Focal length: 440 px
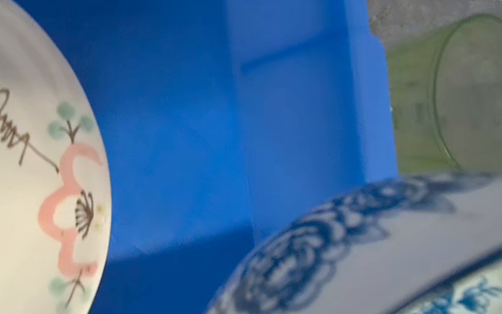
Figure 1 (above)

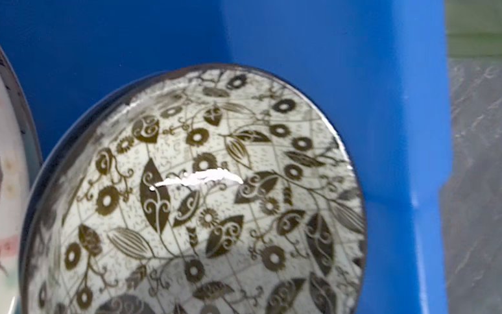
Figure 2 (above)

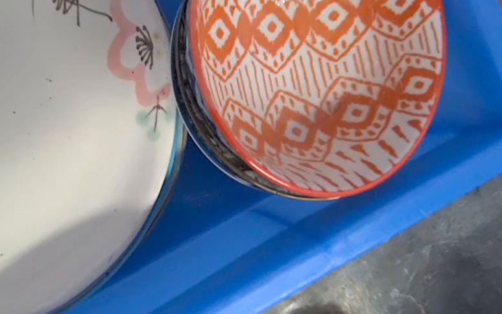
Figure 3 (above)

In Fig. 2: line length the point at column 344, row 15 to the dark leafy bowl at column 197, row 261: 105 millimeters
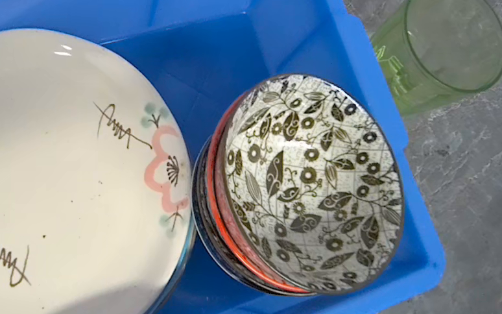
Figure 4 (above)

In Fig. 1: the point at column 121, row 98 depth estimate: 237 millimeters
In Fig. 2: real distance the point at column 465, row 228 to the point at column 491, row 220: 26 millimeters
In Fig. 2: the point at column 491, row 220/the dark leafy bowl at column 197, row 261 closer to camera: The dark leafy bowl at column 197, row 261
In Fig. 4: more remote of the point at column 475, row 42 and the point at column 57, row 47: The point at column 475, row 42
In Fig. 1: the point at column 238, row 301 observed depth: 77 millimeters
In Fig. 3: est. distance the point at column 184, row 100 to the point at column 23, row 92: 87 millimeters
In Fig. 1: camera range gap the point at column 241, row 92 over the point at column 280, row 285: 197 millimeters
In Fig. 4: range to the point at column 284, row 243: 283 millimeters
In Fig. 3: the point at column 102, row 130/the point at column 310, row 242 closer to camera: The point at column 310, row 242
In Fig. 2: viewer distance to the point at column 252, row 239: 190 millimeters
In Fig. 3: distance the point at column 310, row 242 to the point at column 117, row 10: 137 millimeters
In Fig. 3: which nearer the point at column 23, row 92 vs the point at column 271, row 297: The point at column 271, row 297
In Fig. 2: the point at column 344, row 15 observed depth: 149 millimeters
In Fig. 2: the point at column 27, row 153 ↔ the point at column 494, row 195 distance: 322 millimeters
